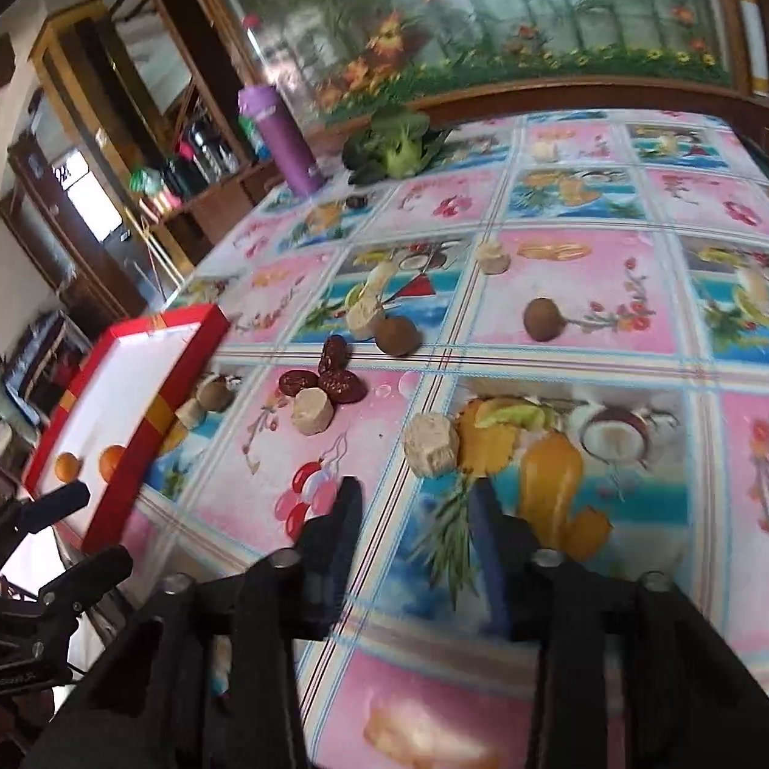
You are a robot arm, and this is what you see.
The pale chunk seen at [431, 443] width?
My estimate is 2.5 cm.
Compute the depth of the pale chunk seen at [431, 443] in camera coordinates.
Maybe 16.4 cm.
